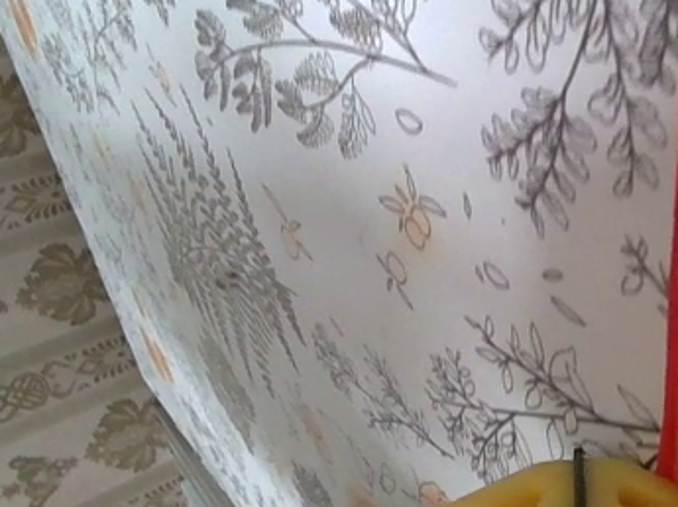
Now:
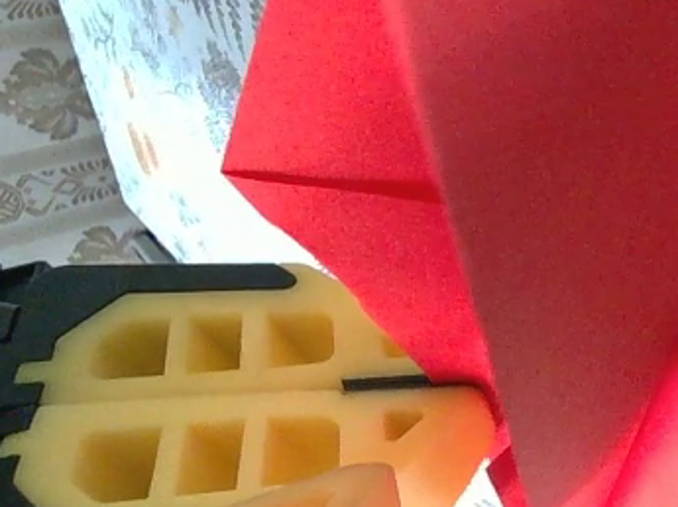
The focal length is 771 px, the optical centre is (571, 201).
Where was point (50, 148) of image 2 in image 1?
[70, 334]
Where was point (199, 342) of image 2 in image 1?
out of view
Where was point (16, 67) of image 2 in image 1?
[36, 264]
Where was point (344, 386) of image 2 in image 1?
out of view
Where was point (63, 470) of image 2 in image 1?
out of view
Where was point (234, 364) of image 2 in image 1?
out of view
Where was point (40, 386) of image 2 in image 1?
out of view
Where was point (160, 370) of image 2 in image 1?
out of view
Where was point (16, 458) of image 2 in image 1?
out of view
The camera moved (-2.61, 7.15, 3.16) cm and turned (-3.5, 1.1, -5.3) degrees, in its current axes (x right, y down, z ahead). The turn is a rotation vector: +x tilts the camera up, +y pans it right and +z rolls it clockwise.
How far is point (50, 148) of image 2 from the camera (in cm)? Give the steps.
In image 1: (70, 334)
Lens distortion: too large to triangulate
Depth ≈ 57.6 cm
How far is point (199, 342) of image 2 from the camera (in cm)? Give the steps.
In image 1: out of view, so can't triangulate
Depth ≈ 12.0 cm
